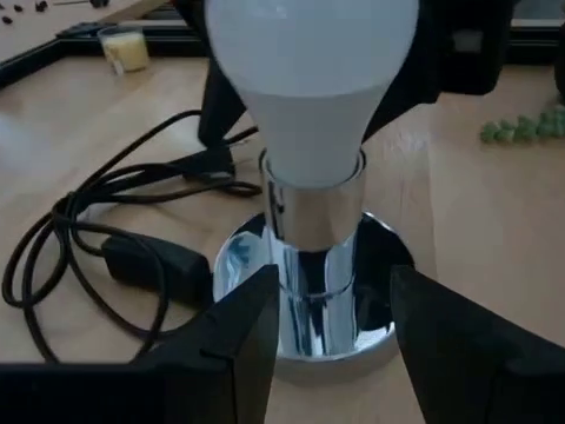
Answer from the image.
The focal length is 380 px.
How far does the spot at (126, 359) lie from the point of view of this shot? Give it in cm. It's 16.8 cm away.
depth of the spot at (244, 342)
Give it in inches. The camera is 2.6 in from the spot at (244, 342).
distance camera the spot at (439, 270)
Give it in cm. Its depth is about 19.3 cm.
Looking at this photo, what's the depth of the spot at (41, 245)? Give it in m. The depth is 0.227 m.
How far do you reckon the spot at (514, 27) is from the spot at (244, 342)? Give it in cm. About 49.7 cm, straight-line.
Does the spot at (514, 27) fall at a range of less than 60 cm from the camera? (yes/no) Yes
